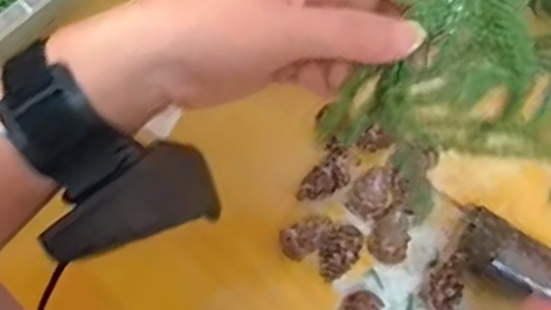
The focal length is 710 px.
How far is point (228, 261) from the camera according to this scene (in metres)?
0.432

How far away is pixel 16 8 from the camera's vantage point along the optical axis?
1.086 feet

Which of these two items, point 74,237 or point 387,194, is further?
point 387,194

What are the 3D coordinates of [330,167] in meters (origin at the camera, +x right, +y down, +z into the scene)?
(0.034, 0.008, 0.442)

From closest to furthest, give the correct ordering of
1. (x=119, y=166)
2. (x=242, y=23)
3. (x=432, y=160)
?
1. (x=242, y=23)
2. (x=119, y=166)
3. (x=432, y=160)

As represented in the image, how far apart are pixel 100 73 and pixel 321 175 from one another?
0.649 ft

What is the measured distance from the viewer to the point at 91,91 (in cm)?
27.6

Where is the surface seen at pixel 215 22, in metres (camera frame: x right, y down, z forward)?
(-0.023, -0.050, 0.263)

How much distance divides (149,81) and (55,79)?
0.119 feet

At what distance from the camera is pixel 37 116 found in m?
0.272

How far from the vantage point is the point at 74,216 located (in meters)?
0.296

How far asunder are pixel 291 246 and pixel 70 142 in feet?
0.581

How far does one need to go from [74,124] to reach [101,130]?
11mm

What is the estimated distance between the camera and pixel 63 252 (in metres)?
0.299

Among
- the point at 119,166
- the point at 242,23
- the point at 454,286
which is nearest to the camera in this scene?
the point at 242,23

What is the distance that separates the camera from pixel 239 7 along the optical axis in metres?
0.262

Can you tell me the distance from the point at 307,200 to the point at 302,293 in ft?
0.188

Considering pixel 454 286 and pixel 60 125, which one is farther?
pixel 454 286

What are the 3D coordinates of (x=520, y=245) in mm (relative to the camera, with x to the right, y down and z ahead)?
(142, 52, 421)

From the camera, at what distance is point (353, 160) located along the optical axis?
0.453 meters

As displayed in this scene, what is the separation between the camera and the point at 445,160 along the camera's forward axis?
460 mm

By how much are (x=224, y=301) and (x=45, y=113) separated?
0.196m

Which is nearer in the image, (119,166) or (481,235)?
(119,166)
